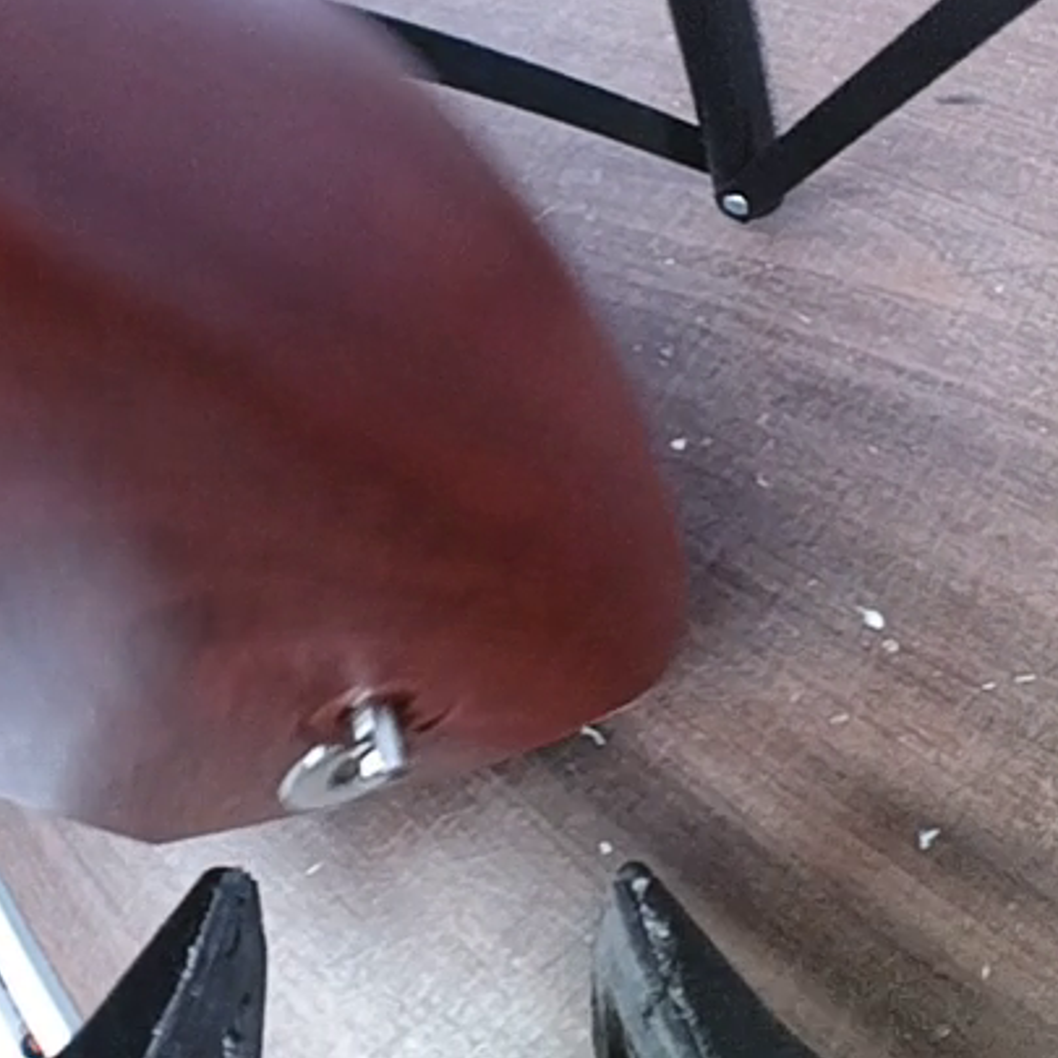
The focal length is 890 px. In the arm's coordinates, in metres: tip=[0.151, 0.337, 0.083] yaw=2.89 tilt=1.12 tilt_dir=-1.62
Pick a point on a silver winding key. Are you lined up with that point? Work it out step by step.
Silver winding key: pixel (346, 758)
Going straight down, the gripper lands at: (585, 945)
Gap right in the image ≈ -0.010 m
Gap up in the image ≈ 0.019 m
Image right, in the arm's axes = (cos(yaw), sin(yaw)) = (cos(2.89), sin(2.89)) = (-0.969, 0.249)
Image up, in the arm's axes = (-sin(yaw), cos(yaw)) = (-0.249, -0.969)
Move = gap right · image right + gap up · image up = -0.010 · (-0.969, 0.249) + 0.019 · (-0.249, -0.969) = (0.005, -0.021) m
Target = tip + move = (0.151, 0.337) + (0.005, -0.021) = (0.156, 0.316) m
Length of the move = √(0.005² + (-0.021)²) = 0.022 m
Lined up (within 0.02 m)? 0.022 ≥ 0.02, so no
